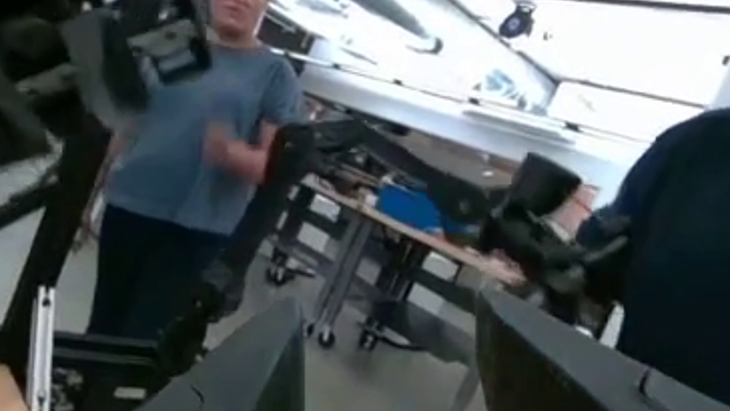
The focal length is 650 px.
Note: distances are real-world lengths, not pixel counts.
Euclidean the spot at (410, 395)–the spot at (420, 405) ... 0.1 metres
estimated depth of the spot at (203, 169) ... 1.4 metres
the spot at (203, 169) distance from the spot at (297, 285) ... 3.2 metres
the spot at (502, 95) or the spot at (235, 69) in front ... the spot at (235, 69)
